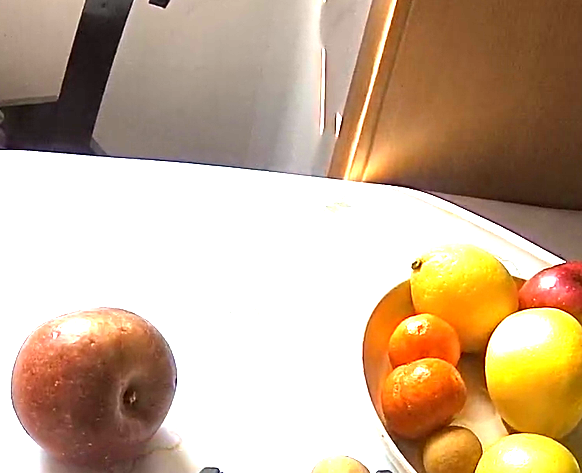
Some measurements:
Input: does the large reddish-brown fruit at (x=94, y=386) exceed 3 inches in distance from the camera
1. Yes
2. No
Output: 1. Yes
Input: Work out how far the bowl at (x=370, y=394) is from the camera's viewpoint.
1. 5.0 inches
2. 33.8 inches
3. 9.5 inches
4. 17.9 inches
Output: 3. 9.5 inches
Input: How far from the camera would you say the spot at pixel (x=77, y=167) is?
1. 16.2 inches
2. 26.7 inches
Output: 1. 16.2 inches
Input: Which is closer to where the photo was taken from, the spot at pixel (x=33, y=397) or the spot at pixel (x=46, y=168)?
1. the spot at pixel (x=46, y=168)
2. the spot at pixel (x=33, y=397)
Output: 2. the spot at pixel (x=33, y=397)
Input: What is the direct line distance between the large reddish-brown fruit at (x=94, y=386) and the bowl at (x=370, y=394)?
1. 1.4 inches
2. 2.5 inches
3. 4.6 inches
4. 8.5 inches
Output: 3. 4.6 inches
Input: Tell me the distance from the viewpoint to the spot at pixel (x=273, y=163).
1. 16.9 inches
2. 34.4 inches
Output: 2. 34.4 inches
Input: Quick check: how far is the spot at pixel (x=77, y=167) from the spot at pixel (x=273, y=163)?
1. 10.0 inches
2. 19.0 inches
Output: 2. 19.0 inches
